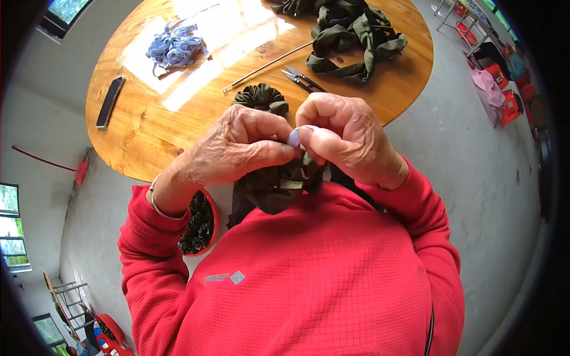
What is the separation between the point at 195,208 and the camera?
87.9 centimetres

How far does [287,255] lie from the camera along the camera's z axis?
0.179 metres

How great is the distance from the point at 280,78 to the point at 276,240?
0.269m

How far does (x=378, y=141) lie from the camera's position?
0.128 m

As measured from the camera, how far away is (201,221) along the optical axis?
0.868m

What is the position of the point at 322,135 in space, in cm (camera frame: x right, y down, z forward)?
(3.9, -3.2, 13.8)

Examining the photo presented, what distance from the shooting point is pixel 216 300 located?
0.141 metres

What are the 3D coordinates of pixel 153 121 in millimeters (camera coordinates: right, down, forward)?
(-262, -122, 326)

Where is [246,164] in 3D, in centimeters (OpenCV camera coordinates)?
(-2.1, -1.0, 14.6)

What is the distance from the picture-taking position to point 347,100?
5.08 inches

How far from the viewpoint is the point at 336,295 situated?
12.7 cm

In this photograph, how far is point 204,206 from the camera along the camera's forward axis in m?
0.889

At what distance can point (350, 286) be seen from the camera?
0.441 ft
